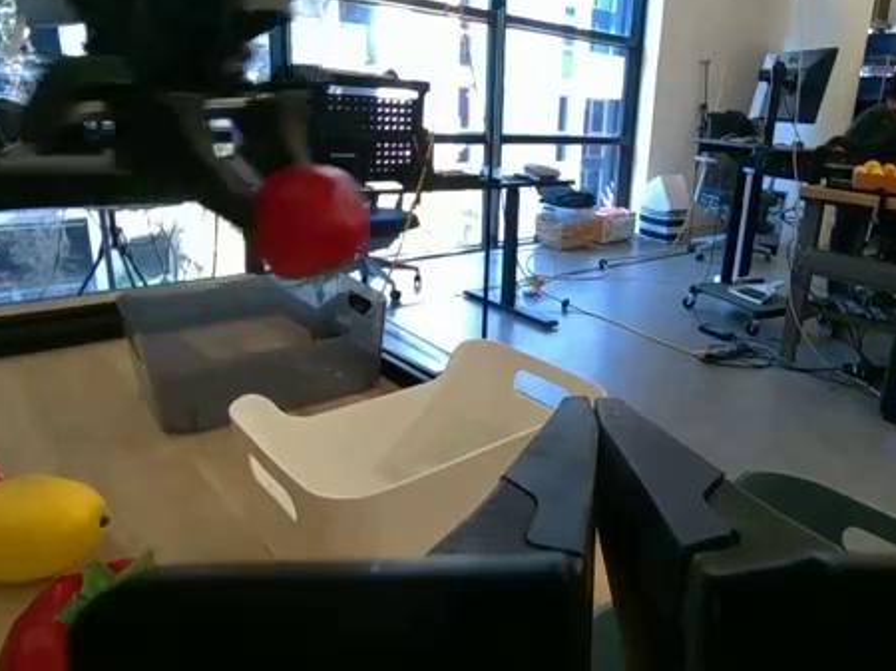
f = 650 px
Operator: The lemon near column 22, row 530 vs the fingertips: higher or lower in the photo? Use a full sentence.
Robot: In the photo, the lemon near column 22, row 530 appears lower than the fingertips.
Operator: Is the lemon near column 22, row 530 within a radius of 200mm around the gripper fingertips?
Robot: No.
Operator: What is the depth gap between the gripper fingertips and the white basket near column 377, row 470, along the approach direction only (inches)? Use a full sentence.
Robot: The axial distance from the jaws to the white basket near column 377, row 470 is 11.1in.
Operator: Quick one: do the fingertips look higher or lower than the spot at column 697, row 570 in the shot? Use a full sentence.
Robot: In the shot, the fingertips appear higher than the spot at column 697, row 570.
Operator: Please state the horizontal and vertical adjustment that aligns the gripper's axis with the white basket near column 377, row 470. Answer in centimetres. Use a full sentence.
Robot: The in-plane displacement from the gripper axis to the white basket near column 377, row 470 amounts to 12.4cm to the left and 20.0cm down.
